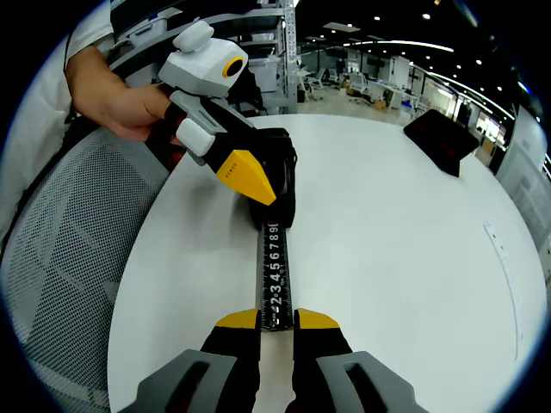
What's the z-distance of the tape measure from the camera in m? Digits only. 0.117
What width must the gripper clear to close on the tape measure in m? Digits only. 0.021
